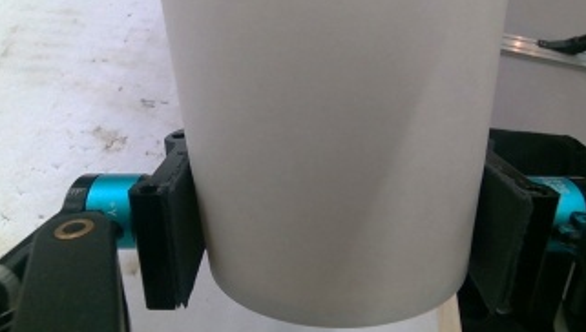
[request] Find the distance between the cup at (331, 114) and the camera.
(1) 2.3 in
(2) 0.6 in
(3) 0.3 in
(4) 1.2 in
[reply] 1
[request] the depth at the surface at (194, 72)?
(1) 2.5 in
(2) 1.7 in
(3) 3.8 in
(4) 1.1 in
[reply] 1
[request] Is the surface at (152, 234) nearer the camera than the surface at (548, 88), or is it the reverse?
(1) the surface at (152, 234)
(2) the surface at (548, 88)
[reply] 1
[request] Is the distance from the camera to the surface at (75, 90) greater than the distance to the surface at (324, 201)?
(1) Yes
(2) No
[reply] 1
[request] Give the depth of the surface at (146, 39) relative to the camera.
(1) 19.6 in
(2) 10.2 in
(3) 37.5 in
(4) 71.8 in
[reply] 2
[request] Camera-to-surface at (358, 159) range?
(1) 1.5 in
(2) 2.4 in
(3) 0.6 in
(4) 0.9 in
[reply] 2
